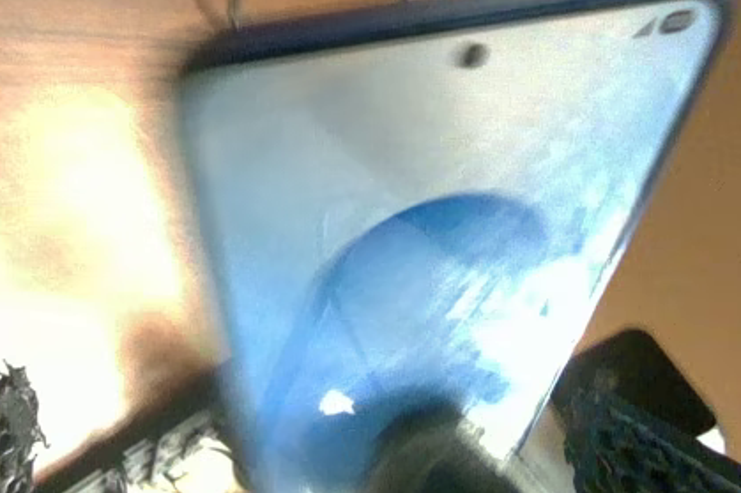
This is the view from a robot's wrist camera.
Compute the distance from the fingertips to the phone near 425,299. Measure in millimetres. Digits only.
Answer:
32
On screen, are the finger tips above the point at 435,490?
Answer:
yes
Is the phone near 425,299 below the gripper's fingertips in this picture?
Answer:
no
